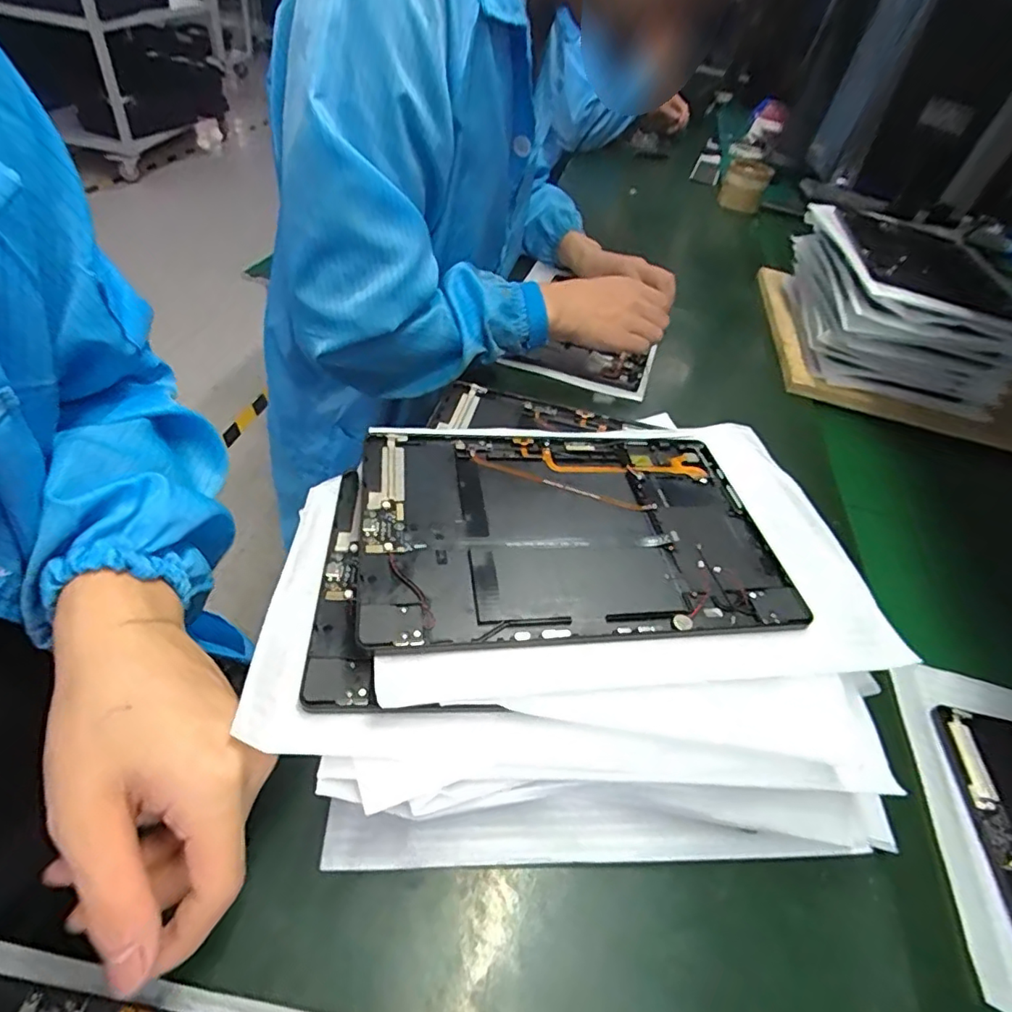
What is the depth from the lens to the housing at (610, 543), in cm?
32.6
